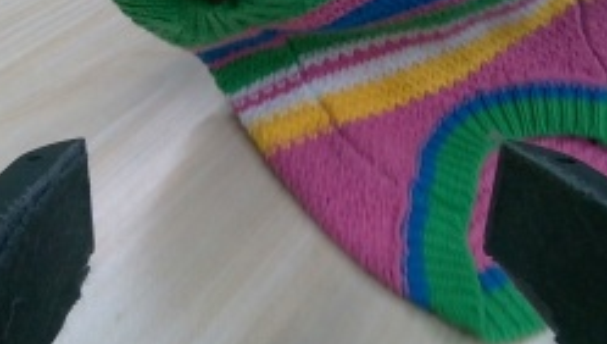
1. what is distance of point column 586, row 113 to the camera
Approximately 21.2 cm.
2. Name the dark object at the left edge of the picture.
A gripper finger
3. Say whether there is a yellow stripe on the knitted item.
Yes, the knitted item has a yellow stripe.
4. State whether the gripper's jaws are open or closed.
Open
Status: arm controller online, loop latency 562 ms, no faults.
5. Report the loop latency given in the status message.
562 ms
